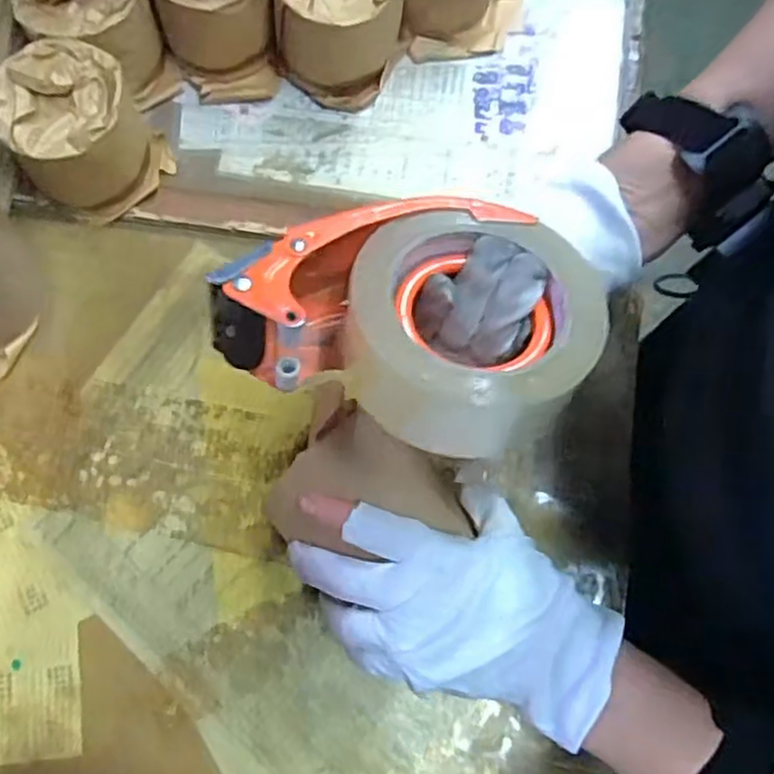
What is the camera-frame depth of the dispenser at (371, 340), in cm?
34.0
